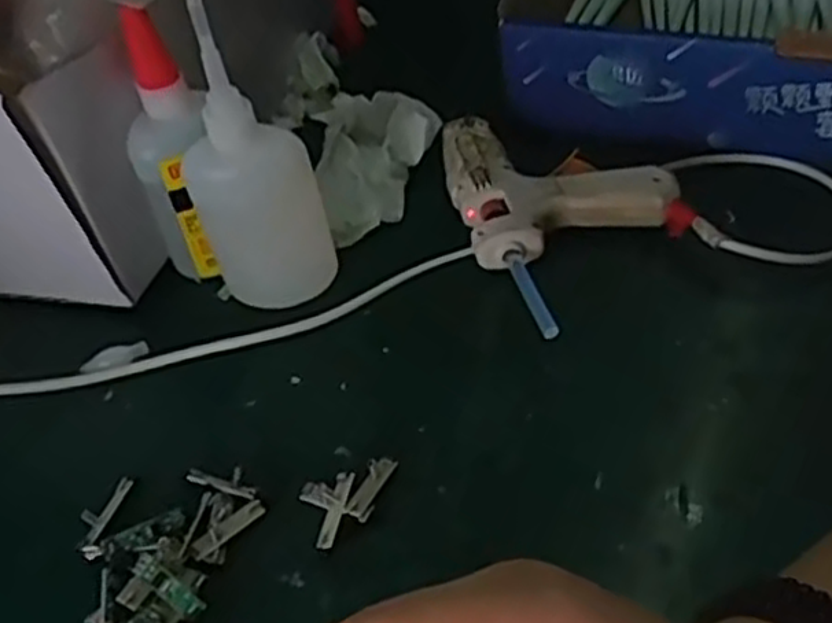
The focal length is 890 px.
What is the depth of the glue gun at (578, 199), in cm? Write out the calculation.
Endpoints: (442, 130), (679, 215)
Actual span ≈ 13.4 cm
Span in the image = √((679 − 442)² + (215 − 130)²) = 252 px
Depth = focal length × actual span ÷ span in the image = 890 × 13.4 ÷ 252 = 47.3 cm
